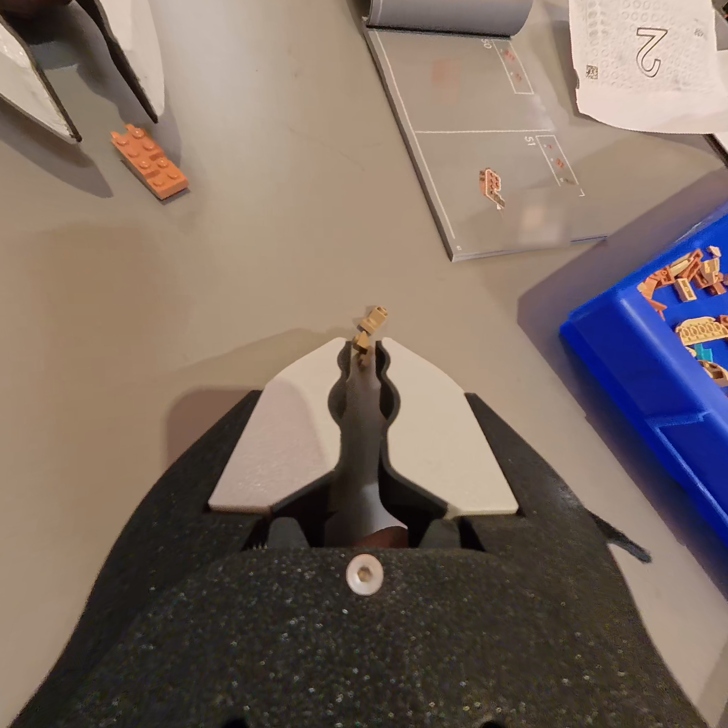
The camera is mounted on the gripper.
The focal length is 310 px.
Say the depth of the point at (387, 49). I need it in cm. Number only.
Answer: 21.7
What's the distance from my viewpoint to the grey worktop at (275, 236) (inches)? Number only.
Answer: 6.5
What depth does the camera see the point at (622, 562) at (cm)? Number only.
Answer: 15.5
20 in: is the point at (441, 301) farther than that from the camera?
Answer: No
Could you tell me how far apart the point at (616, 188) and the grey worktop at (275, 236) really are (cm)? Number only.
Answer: 25.9
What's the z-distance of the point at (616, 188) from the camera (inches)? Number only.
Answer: 9.2
